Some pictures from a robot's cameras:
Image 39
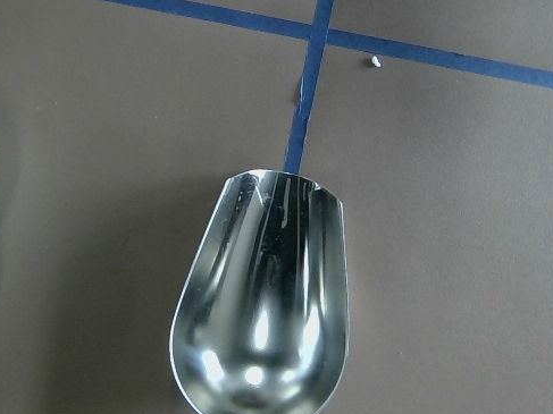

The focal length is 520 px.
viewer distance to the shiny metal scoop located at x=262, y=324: 0.299 metres.
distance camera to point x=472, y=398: 0.329 metres.
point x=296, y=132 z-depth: 0.325 metres.
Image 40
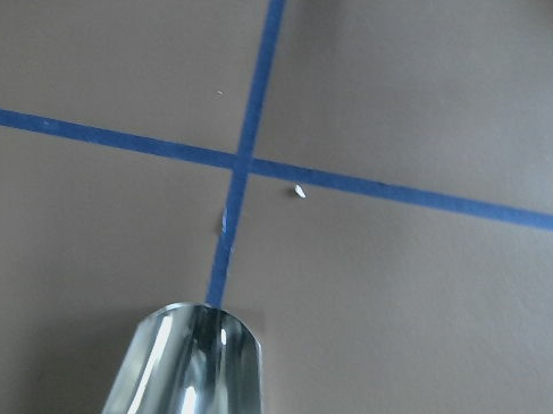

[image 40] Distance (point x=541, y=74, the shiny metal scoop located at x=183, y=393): 0.291 metres.
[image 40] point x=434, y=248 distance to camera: 0.325 metres.
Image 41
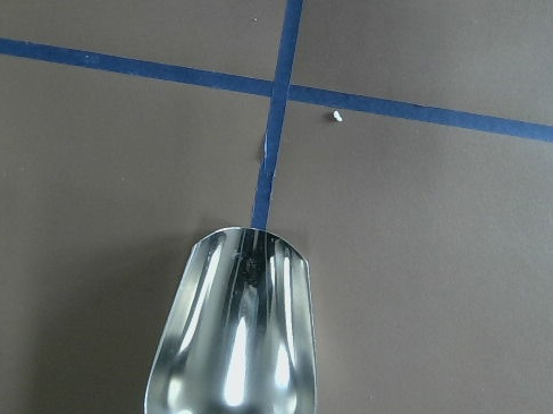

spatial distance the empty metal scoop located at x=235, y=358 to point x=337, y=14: 0.220 metres.
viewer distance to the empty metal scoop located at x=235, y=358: 0.309 metres.
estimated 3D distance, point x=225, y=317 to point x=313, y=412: 0.076 metres.
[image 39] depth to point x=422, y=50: 0.326 metres.
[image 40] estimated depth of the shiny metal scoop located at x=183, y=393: 0.292 metres.
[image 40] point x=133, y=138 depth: 0.318 metres.
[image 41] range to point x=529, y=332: 0.343 metres.
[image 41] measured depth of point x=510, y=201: 0.338 metres.
